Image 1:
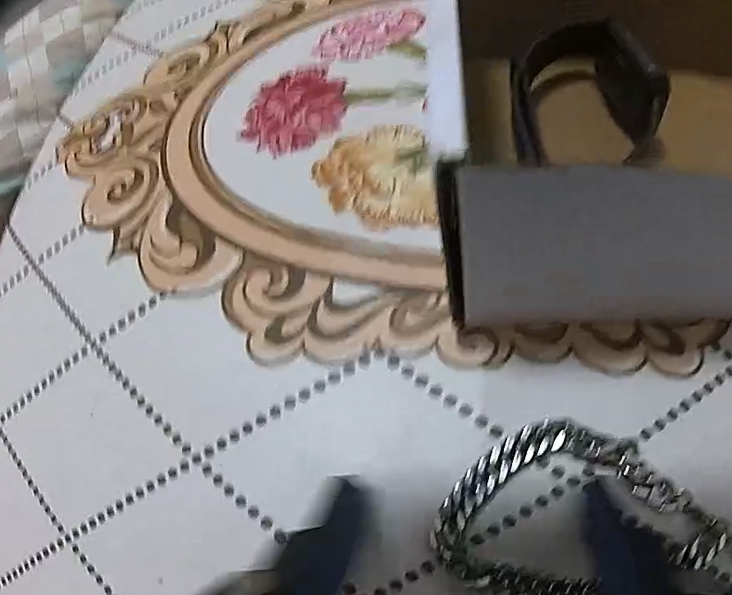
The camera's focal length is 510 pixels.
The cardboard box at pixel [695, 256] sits 9 cm from the camera.
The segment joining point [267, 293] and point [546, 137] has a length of 10 cm.
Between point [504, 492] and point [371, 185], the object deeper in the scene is point [371, 185].
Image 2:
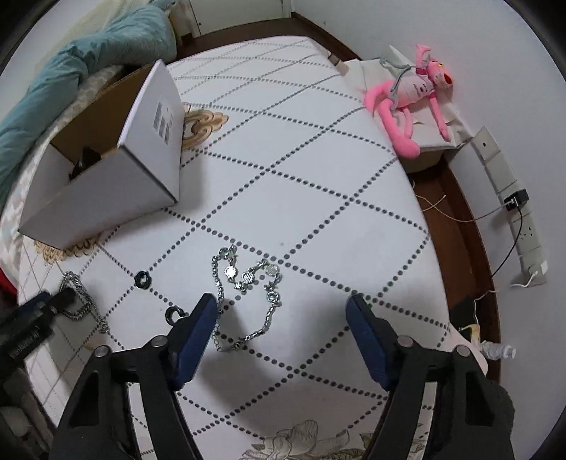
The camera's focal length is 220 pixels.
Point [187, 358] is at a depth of 7 cm.
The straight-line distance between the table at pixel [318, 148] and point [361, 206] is 6 cm.
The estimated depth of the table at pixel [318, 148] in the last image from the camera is 15 cm.
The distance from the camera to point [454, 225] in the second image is 56 cm.
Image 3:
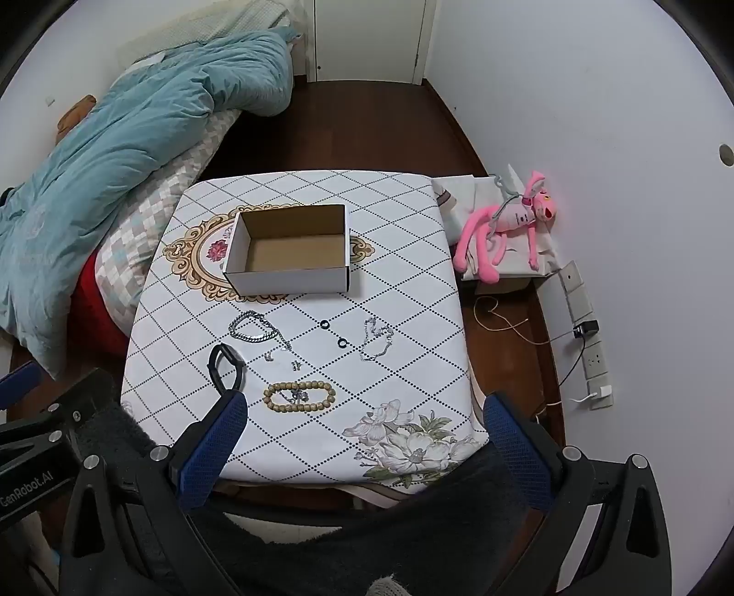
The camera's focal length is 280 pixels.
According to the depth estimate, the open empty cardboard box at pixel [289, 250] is 46 cm from the camera.
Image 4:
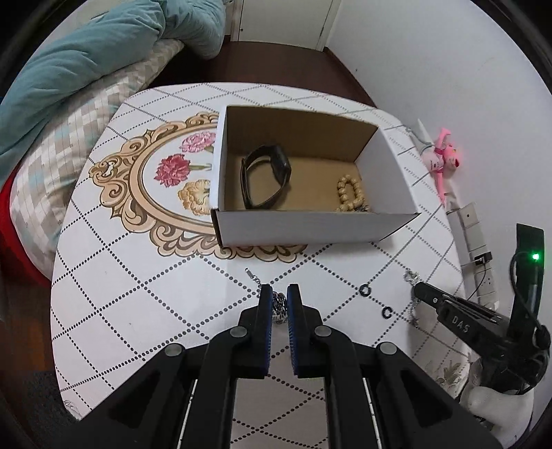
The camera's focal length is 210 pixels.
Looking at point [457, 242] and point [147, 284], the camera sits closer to point [147, 284].
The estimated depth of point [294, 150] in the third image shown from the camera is 127 cm.
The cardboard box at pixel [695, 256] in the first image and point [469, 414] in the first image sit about 7 cm from each other.
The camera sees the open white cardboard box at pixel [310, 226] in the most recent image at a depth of 17 cm.
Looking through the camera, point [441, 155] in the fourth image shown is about 59 cm away.
